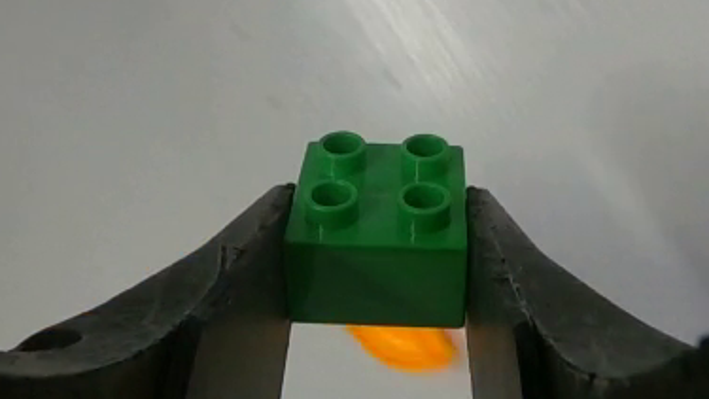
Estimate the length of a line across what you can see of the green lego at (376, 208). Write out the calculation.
True size ≈ 3.4 cm
Opposite edges: (373, 324), (379, 145)
Size in pixels = sqrt((379 - 373)^2 + (324 - 145)^2) = 179 px
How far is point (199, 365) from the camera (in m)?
0.08
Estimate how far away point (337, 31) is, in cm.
25.7
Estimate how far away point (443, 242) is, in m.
0.13
